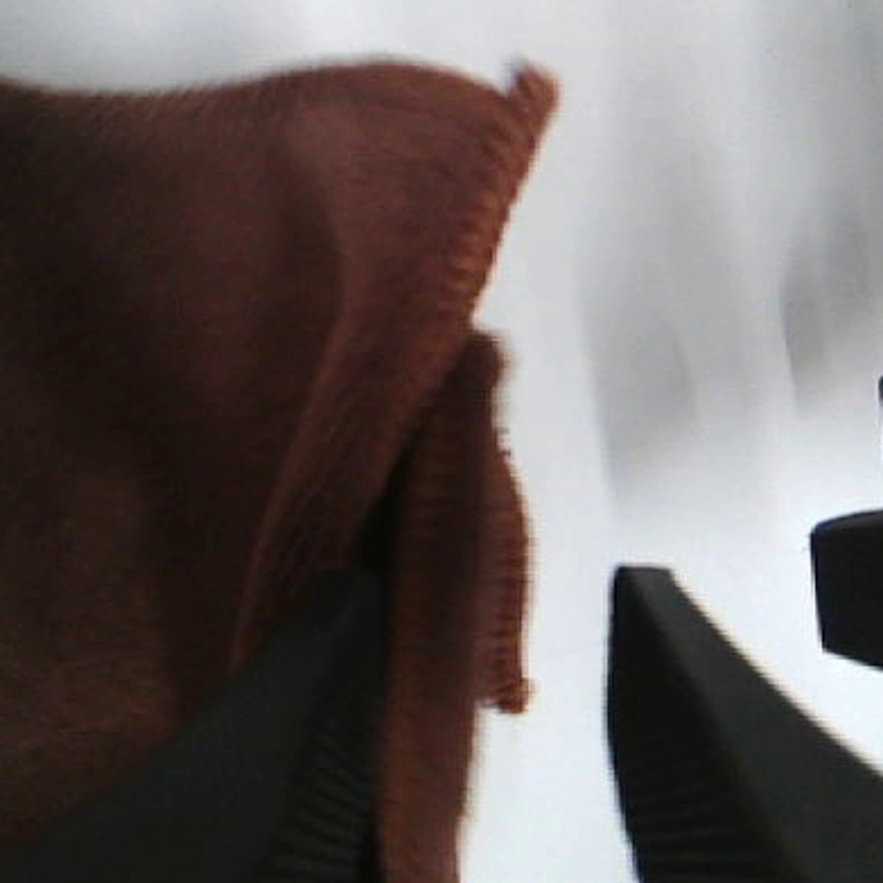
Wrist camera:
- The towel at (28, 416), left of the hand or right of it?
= left
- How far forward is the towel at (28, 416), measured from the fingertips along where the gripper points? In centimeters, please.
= 6.0
